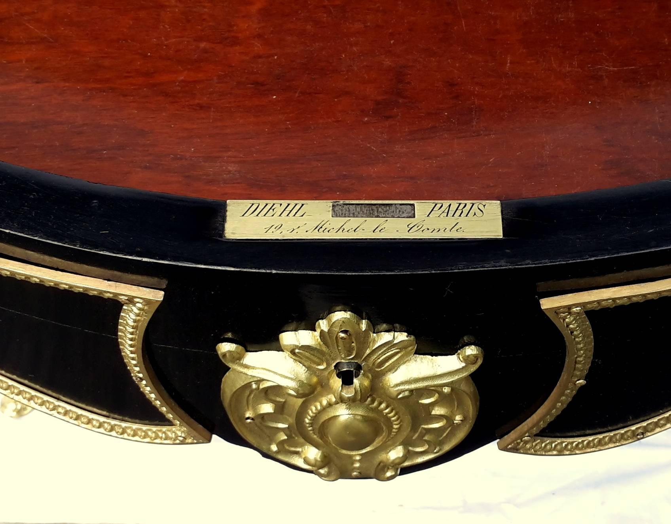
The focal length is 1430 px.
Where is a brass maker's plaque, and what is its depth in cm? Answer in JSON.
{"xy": [361, 220], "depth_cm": 36.3}
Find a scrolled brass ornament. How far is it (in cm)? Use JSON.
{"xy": [349, 398], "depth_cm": 38.9}
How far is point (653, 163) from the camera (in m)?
0.382
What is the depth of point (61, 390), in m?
0.429
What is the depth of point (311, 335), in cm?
37.6
